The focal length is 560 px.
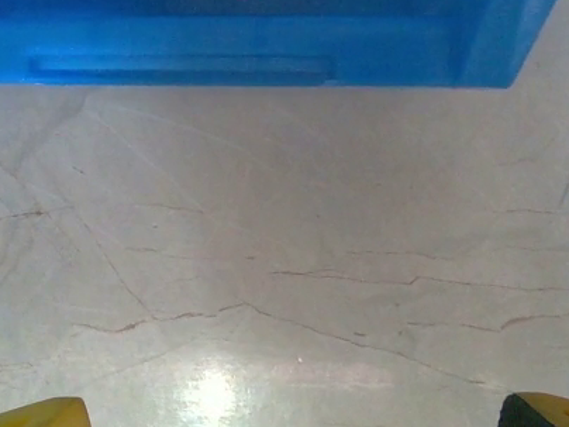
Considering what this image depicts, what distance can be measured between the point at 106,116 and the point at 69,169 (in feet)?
0.079

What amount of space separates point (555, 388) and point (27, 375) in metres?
0.200

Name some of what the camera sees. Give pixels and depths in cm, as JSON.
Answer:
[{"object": "blue tray", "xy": [196, 55], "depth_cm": 12.8}]

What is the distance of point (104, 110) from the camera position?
191 millimetres

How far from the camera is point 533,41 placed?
4.13 inches

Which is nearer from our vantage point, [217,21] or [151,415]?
[217,21]

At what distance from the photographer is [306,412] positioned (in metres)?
0.207

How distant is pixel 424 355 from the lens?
0.196 meters

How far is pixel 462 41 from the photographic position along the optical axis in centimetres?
11.4

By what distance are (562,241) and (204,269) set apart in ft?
0.401

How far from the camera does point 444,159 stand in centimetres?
18.0

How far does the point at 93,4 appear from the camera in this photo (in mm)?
178

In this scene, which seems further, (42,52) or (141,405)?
(141,405)

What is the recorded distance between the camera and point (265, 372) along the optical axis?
0.205 m

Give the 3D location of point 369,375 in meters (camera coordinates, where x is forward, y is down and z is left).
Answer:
(0.201, 0.059, -0.031)

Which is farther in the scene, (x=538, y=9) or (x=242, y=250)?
(x=242, y=250)

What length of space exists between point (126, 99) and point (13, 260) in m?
0.077

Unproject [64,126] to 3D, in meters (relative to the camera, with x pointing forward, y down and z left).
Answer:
(0.194, -0.031, 0.077)
